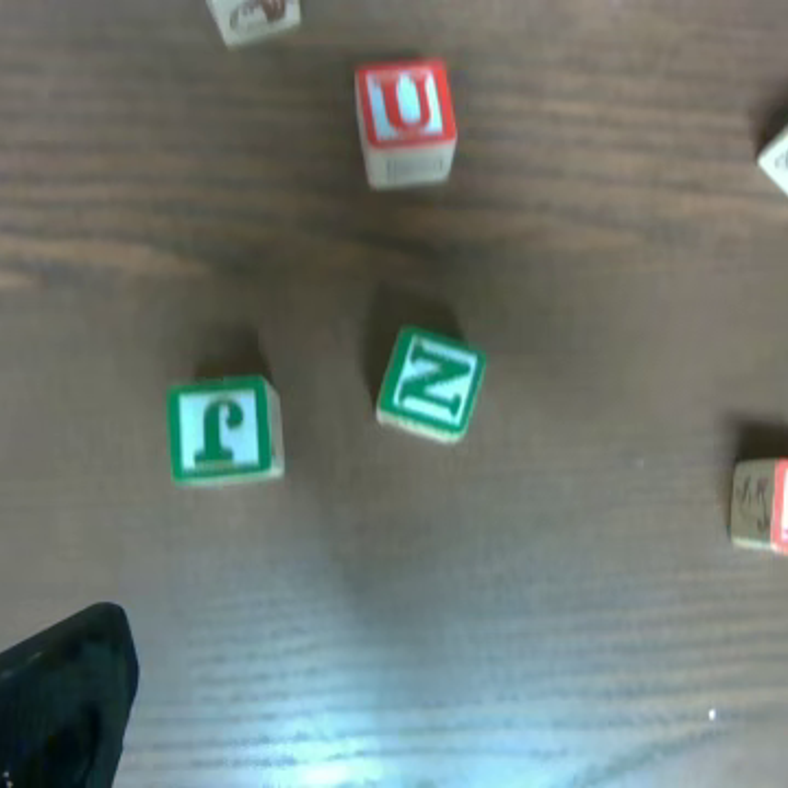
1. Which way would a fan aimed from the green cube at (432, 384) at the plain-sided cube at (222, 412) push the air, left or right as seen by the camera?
left
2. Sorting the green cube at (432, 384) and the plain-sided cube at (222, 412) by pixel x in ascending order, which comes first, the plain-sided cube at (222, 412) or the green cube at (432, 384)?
the plain-sided cube
